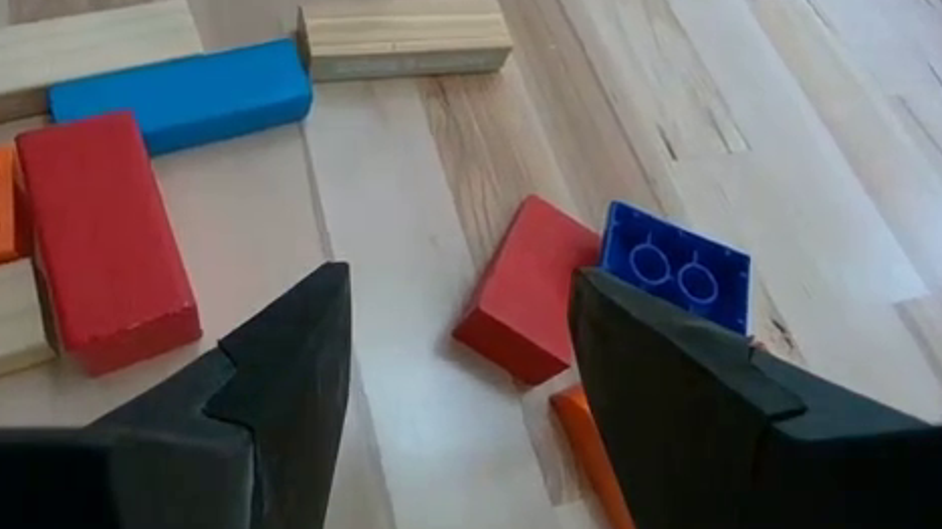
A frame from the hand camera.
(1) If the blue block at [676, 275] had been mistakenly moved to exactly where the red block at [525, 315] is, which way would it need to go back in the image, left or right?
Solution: right
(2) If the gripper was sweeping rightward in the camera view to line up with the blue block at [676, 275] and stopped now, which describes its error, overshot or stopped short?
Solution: stopped short
